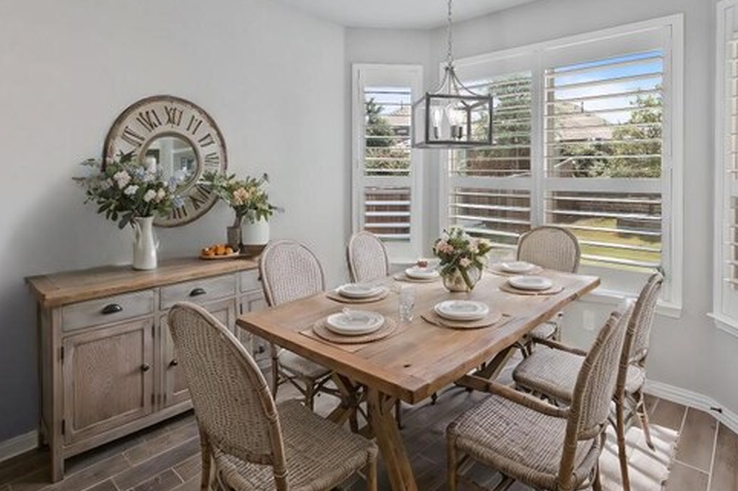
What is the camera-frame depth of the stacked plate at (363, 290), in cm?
243.4
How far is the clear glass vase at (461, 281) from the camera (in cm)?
252.0
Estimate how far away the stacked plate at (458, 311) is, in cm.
212.1
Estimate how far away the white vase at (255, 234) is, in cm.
322.1
